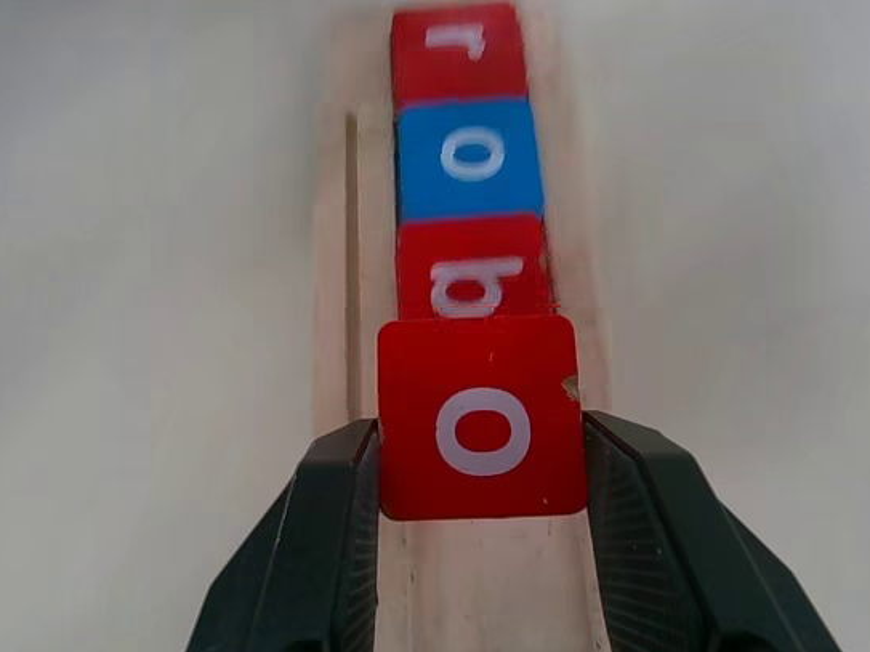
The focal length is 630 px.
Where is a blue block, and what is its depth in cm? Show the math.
Position in the image: (470, 160)
Opposite edges: (400, 162), (537, 156)
Apparent size = √((537 − 400)² + (162 − 156)²) = 137 px
Physical size ≈ 2.8 cm
Depth = focal length × physical size / apparent size = 630 × 2.8 / 137 = 12.9 cm
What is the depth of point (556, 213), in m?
0.147
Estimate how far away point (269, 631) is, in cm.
5.9
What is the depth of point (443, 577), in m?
0.118
